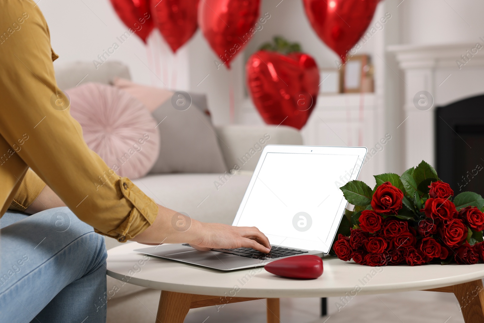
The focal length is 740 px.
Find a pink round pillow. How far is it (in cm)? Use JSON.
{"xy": [116, 127], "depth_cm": 259.8}
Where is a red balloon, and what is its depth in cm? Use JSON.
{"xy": [283, 86], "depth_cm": 321.8}
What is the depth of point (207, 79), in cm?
474.5
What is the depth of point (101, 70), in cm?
282.7
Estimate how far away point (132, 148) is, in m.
2.57
